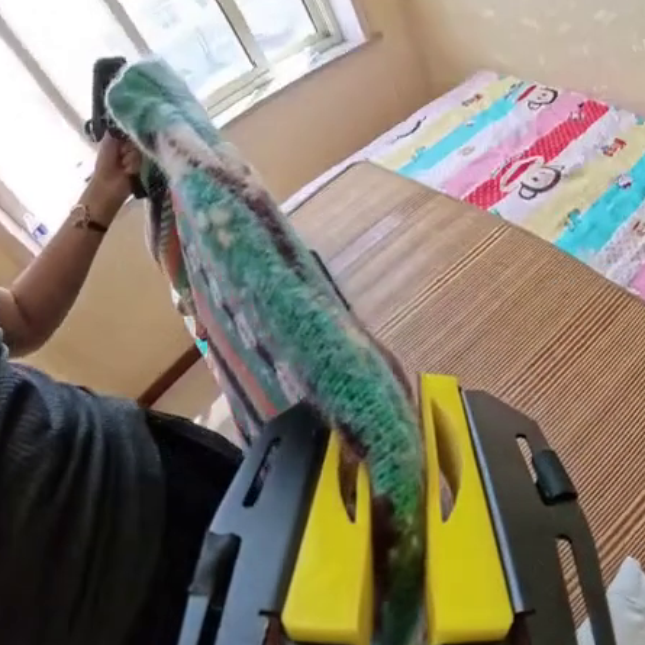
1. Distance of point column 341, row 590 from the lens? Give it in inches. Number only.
2.3
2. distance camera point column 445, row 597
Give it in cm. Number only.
5.5
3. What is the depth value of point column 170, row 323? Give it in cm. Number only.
188.7
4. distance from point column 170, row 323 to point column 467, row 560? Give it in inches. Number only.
77.7
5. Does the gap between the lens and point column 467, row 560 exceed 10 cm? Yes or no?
no
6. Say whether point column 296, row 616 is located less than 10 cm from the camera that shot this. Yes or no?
yes
